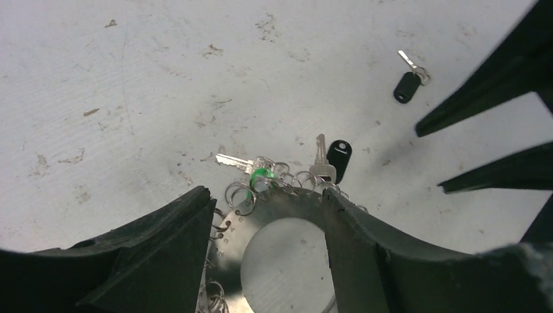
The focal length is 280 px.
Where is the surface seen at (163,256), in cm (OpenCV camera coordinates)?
(-3.4, 3.0, 8.6)

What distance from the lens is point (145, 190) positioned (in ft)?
0.740

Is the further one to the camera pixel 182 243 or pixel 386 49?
pixel 386 49

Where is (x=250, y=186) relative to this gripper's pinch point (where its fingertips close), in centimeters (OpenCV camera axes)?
(-1.6, 0.6, 9.8)

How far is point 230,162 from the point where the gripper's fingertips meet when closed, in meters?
0.107

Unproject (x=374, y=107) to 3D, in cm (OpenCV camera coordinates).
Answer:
(10.9, -5.7, 30.9)

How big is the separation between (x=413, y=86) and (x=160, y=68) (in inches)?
10.84

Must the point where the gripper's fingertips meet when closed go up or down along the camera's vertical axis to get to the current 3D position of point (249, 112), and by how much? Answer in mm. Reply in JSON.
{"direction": "up", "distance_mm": 62}

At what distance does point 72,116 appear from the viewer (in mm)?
229

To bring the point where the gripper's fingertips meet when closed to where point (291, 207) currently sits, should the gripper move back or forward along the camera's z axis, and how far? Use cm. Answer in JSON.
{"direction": "forward", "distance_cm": 10.1}

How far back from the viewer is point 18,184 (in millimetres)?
205

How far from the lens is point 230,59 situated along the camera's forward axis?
0.927 ft

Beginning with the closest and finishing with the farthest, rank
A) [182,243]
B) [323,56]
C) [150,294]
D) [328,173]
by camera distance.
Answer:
[150,294] < [182,243] < [328,173] < [323,56]

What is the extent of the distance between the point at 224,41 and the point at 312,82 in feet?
0.328

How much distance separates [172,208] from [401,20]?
1.260 feet

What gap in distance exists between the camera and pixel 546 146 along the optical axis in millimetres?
142

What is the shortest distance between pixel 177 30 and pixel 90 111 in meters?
0.114

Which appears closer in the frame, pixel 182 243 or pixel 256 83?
pixel 182 243

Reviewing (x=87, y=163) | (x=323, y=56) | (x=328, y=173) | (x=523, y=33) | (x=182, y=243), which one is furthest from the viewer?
(x=323, y=56)

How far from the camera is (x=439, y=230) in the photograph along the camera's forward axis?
0.281 metres

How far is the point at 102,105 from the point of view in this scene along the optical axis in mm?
237

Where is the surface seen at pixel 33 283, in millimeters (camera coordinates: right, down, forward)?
(-39, 20, 45)

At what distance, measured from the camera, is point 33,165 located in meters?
0.211

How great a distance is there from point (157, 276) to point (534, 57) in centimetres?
20.0

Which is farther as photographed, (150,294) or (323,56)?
(323,56)

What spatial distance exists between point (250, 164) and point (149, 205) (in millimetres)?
89

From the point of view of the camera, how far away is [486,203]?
0.306 metres
